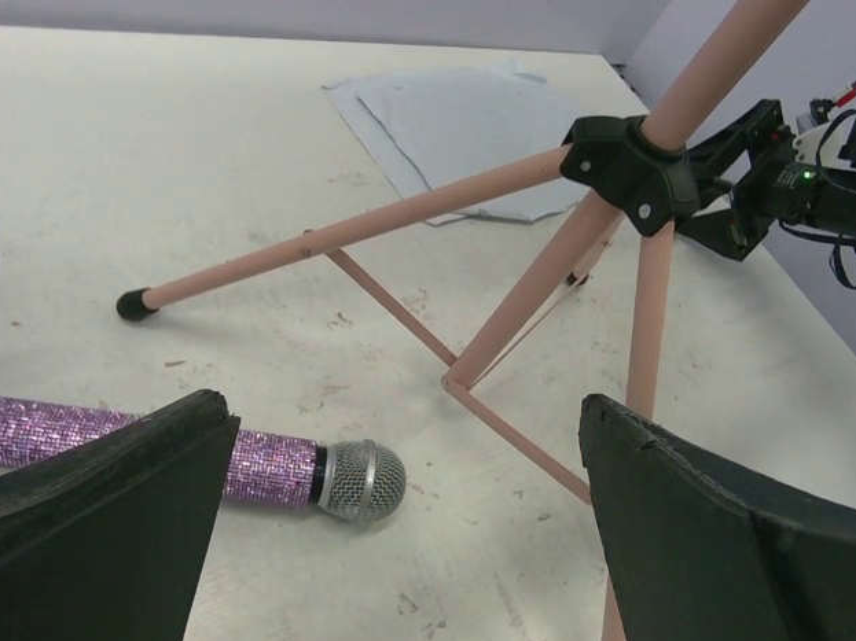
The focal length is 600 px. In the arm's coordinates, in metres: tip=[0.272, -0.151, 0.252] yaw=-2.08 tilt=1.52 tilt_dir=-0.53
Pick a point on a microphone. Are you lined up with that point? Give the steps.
Microphone: at (290, 472)
Going straight down, the gripper lands at: (259, 605)
Error right in the picture ~ 0.002 m
Error up in the picture ~ 0.063 m
Picture right, in the arm's axes = (cos(yaw), sin(yaw)) = (cos(-2.08), sin(-2.08)) = (-0.487, -0.873)
Picture up, in the arm's axes = (-sin(yaw), cos(yaw)) = (0.873, -0.487)
Move = error right * picture right + error up * picture up = 0.002 * (-0.487, -0.873) + 0.063 * (0.873, -0.487) = (0.054, -0.032) m
New position = tip + move = (0.272, -0.151) + (0.054, -0.032) = (0.326, -0.183) m
Length of the move = sqrt(0.054**2 + (-0.032)**2) = 0.063 m
Lined up (within 0.02 m)? 0.063 >= 0.02, so no
